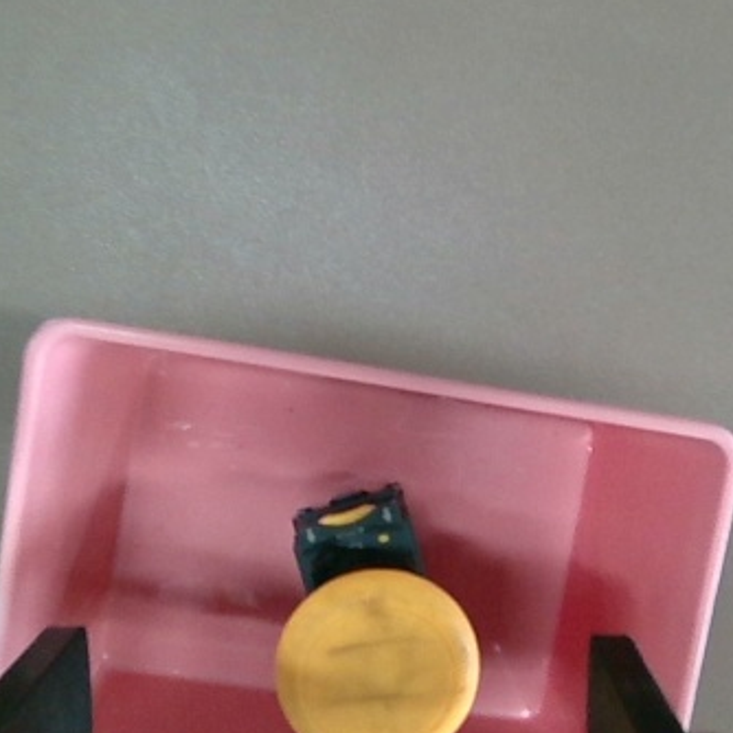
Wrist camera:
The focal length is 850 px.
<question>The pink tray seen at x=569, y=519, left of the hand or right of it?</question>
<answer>right</answer>
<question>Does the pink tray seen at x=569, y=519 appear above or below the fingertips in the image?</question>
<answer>above</answer>
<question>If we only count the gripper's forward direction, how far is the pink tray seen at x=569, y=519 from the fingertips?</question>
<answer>0.082 metres</answer>
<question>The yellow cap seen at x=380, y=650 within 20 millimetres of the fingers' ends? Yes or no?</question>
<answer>yes</answer>
